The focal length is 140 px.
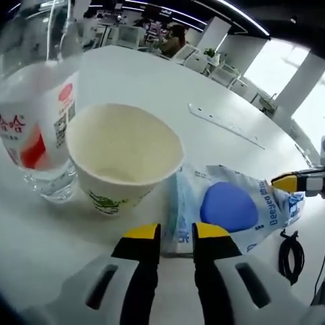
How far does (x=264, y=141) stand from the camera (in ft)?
1.378

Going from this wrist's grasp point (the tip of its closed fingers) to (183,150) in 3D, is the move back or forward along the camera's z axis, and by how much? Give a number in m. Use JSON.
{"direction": "back", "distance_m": 0.032}

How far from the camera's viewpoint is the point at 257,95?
2236mm

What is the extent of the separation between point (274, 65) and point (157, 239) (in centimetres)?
411.7

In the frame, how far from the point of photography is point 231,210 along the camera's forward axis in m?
0.164

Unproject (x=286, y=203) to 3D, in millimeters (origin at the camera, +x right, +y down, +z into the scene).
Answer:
(247, 86, 198)

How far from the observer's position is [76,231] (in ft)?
0.334

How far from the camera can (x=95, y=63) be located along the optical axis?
341 millimetres

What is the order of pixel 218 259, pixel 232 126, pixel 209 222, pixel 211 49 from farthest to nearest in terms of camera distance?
pixel 211 49
pixel 232 126
pixel 209 222
pixel 218 259

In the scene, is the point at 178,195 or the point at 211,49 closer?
the point at 178,195

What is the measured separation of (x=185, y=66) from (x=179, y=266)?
309.8 cm

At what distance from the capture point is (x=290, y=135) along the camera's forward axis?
67.50 inches

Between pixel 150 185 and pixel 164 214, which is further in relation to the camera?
pixel 164 214

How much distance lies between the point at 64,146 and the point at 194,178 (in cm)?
14.7

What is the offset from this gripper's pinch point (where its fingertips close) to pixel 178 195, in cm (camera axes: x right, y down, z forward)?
(0.7, -1.5, 2.0)

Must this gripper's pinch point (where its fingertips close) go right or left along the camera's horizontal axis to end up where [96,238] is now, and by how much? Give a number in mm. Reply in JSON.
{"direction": "left", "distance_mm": 71}

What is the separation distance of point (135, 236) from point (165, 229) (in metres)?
0.056

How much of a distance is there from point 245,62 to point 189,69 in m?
4.120

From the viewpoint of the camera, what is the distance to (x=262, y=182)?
224 mm

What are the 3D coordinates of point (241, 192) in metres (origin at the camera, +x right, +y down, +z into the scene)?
(0.121, 0.046, 0.192)

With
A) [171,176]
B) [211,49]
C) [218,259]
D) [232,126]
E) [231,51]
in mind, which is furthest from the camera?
[231,51]

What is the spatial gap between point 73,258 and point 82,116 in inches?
4.54

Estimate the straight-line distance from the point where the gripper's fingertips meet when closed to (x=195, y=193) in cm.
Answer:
4.8

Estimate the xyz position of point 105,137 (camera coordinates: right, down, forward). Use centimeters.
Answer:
(-4.3, -1.9, 10.1)

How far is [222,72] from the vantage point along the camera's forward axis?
7.086 ft

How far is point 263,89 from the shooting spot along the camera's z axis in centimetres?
246.8

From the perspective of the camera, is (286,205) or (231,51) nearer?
(286,205)
